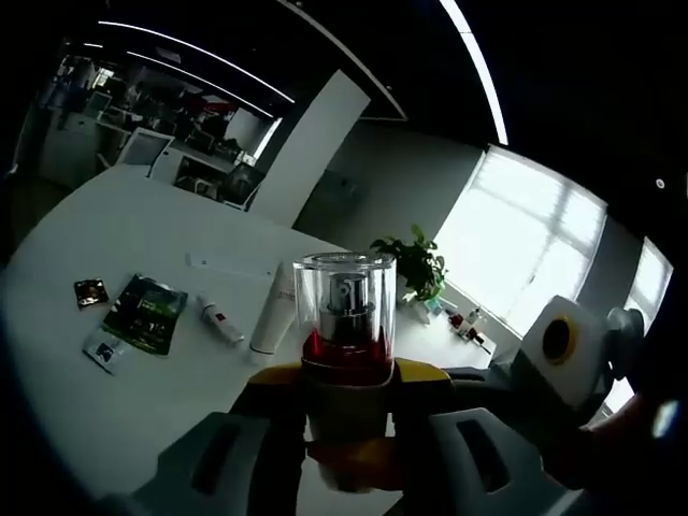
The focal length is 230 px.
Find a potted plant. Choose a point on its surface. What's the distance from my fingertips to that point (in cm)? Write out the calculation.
Where the fingertips would meet: at (344, 345), depth ≈ 12.4 cm
Potted plant: at (424, 271), depth ≈ 99.8 cm
Forward = object depth − fingertip depth = 99.8 − 12.4 = 87.4 cm
Right of the fingertips ≈ 34.7 cm
Down from the fingertips ≈ 1.2 cm
Straight-line distance = √(forward² + right² + down²) = √(87.4² + 34.7² + 1.2²) = 94.0 cm
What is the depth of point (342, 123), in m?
2.772
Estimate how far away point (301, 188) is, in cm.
297.6
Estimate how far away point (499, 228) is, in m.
2.065
